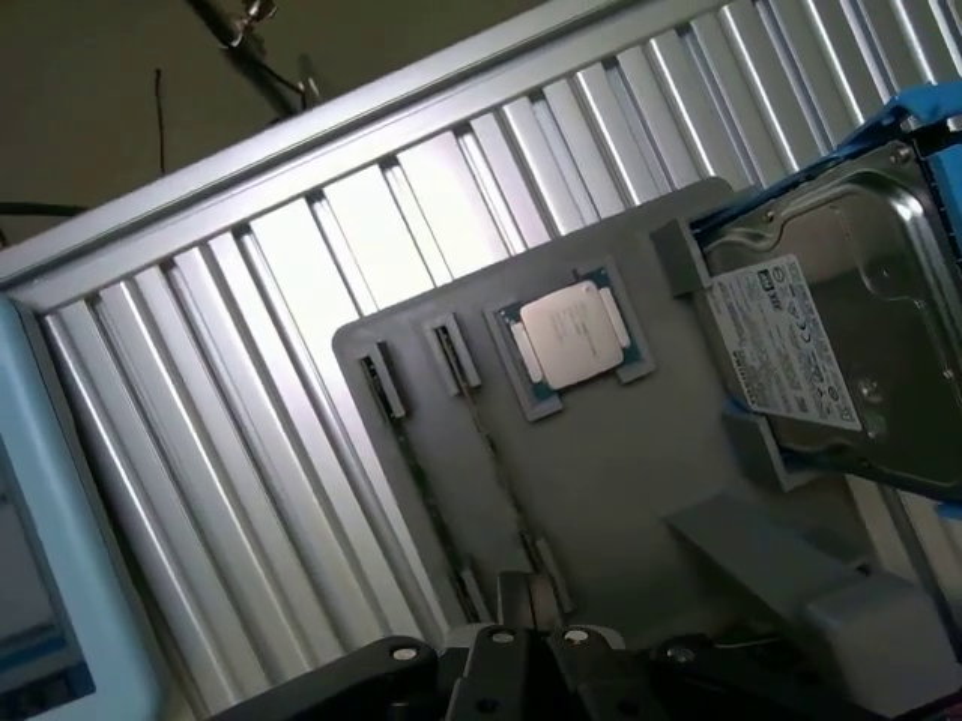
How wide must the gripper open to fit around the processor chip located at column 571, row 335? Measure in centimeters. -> 3.7 cm.
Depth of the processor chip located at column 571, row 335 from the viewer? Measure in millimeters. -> 271 mm.
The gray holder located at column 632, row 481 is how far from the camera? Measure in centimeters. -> 28.6 cm.
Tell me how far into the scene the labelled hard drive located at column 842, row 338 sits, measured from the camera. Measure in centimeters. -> 18.0 cm.
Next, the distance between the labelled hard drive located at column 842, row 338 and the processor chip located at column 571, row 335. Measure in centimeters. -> 11.4 cm.
